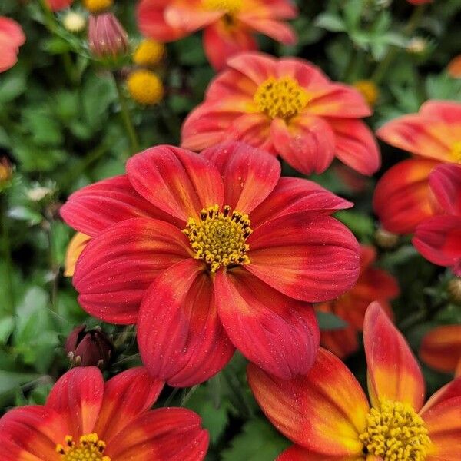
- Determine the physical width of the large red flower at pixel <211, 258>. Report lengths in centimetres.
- about 4.8 cm
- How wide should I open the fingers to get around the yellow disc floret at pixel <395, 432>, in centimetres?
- about 1.1 cm
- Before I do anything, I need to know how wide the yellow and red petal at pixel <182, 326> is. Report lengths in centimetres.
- about 1.3 cm
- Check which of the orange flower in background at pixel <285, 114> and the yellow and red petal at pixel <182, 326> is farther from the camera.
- the orange flower in background
